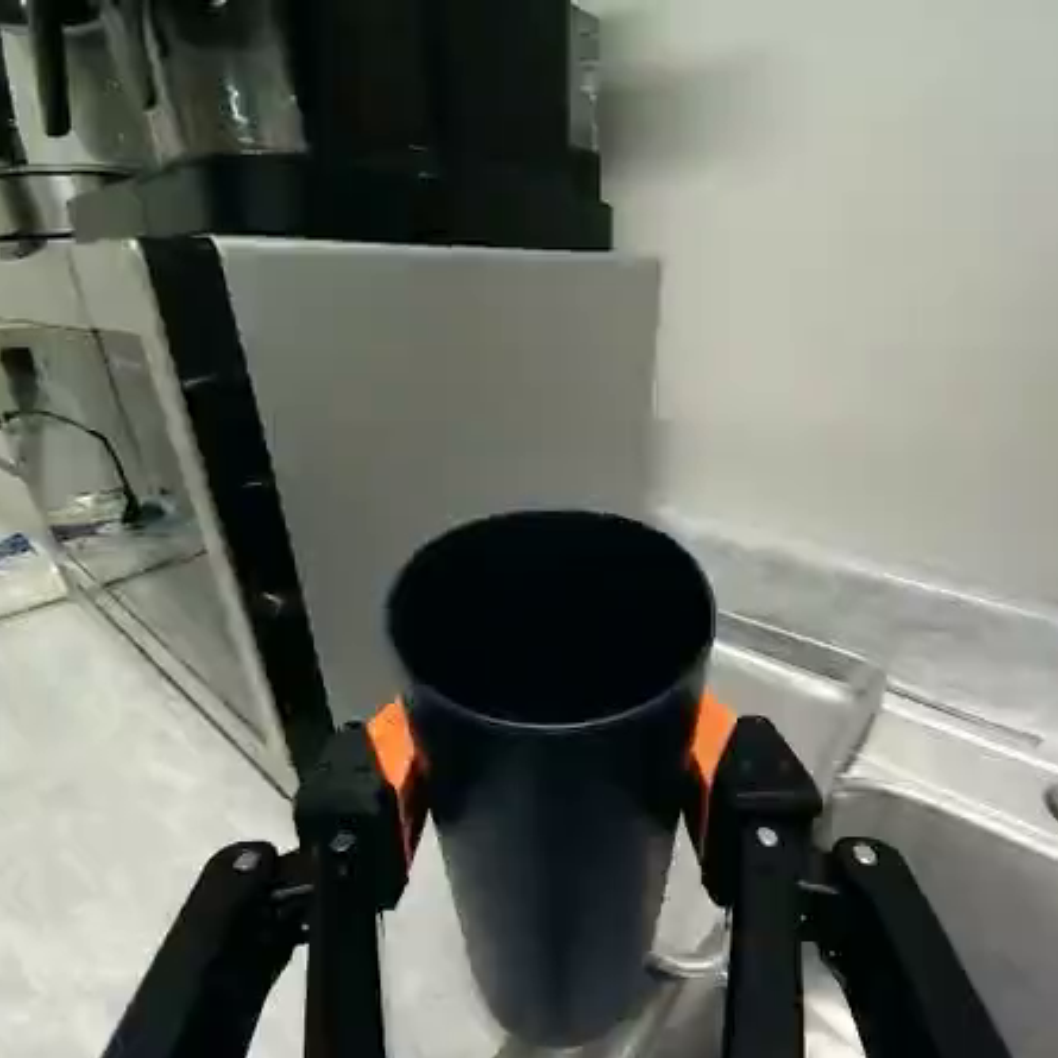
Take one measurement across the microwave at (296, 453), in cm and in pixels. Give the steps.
Real size ≈ 28.9 cm
Edge pixels: (285, 790), (303, 241)
Size in pixels = √((303 − 285)² + (790 − 241)²) = 549 px
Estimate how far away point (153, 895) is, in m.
0.326
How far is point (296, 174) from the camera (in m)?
0.259
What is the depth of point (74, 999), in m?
0.279
